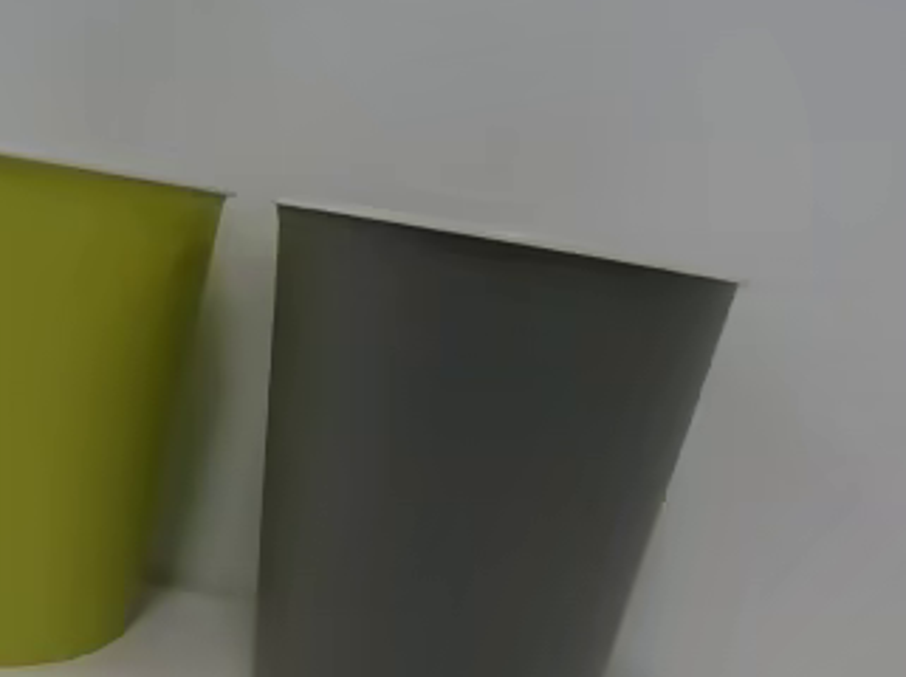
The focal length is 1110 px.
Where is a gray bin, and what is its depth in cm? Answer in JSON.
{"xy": [461, 497], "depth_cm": 42.2}
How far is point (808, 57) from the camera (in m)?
0.529
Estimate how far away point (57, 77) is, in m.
0.597
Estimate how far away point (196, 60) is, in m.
0.581
